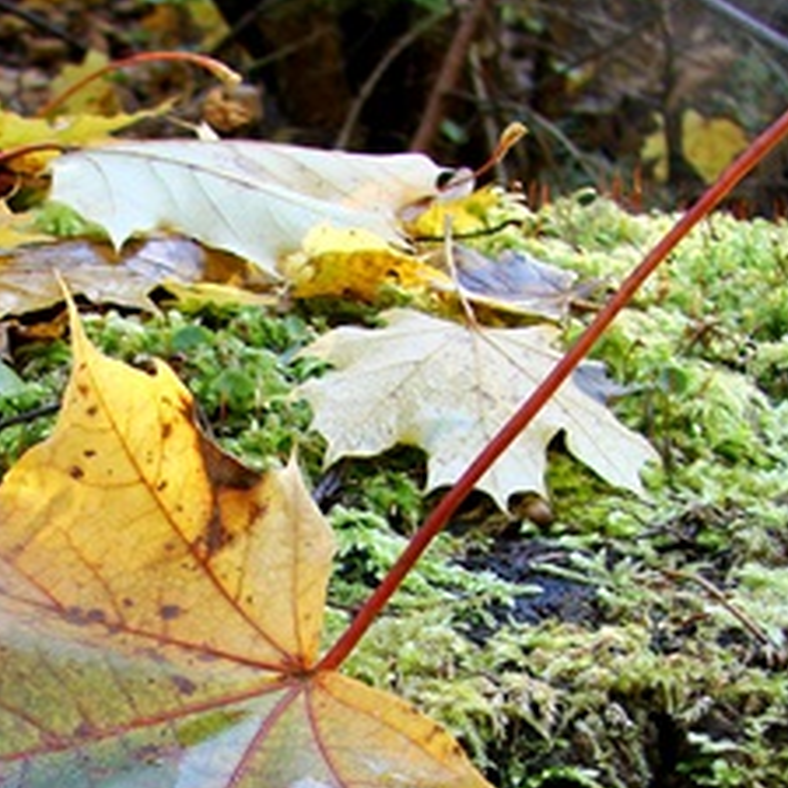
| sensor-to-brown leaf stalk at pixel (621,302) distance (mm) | 322 |
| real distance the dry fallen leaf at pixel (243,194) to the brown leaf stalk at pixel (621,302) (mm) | 160 |
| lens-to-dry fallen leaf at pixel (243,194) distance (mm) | 467 |
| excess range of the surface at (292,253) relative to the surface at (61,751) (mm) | 163 |
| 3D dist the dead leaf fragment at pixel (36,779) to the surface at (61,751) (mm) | 6 |
